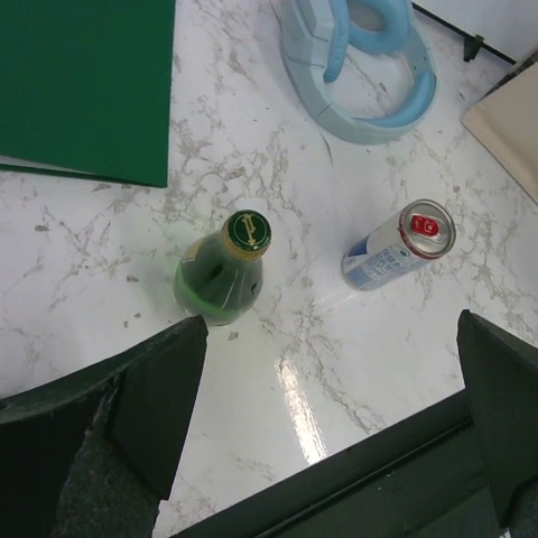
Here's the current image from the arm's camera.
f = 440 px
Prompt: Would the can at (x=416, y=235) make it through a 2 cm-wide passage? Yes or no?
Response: no

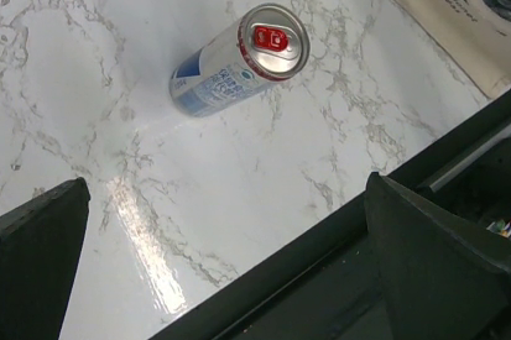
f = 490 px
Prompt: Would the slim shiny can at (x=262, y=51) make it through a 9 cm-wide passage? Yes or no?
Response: yes

